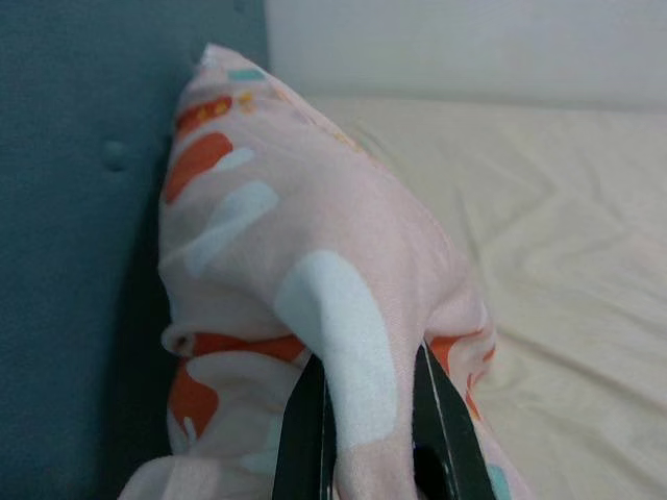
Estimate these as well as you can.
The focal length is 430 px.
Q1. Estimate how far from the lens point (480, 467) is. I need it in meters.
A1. 0.066 m.

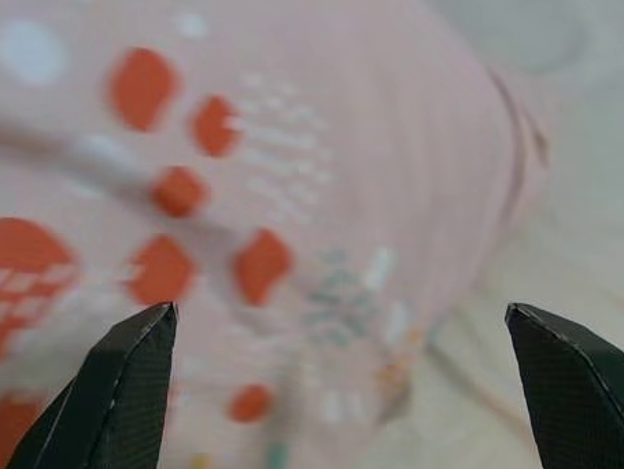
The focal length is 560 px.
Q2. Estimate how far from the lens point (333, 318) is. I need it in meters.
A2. 0.238 m.

